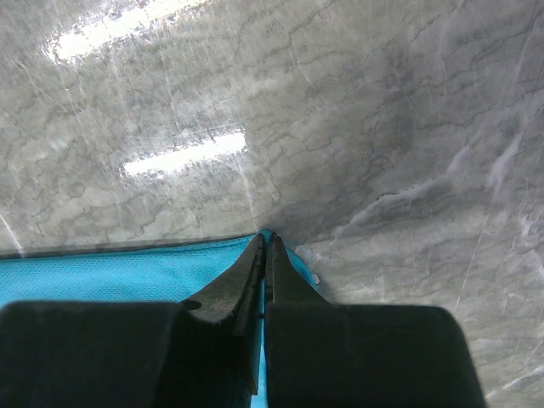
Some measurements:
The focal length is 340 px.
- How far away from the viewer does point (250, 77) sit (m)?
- Maybe 0.112 m.
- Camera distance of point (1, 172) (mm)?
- About 145 mm from the camera.
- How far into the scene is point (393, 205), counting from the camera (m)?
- That's 0.135 m.
